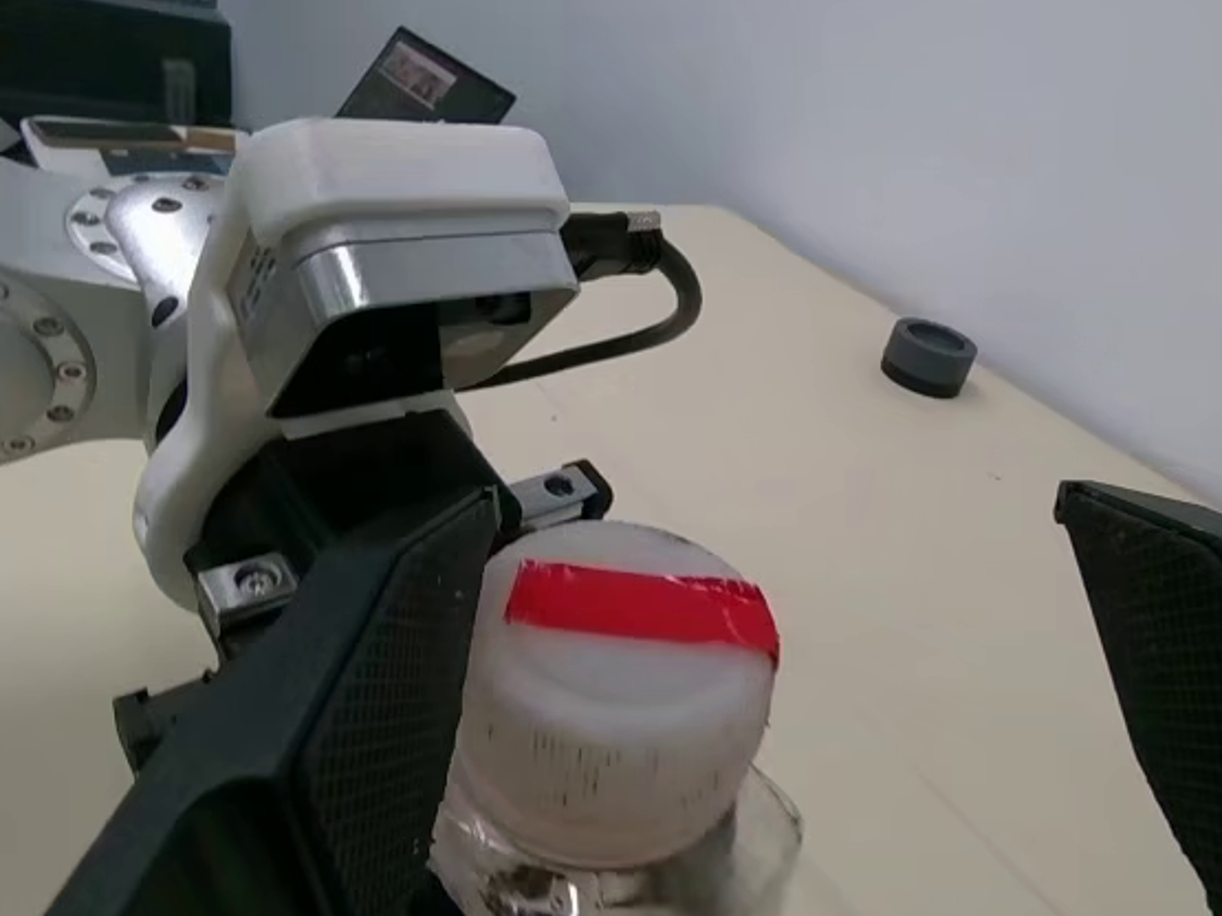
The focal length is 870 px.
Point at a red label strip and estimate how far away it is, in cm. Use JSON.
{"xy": [575, 597], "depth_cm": 11.4}
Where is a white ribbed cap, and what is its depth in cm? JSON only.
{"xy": [604, 749], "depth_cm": 10.4}
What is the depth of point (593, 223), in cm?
17.1
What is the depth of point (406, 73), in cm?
107.5
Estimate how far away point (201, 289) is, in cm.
13.8
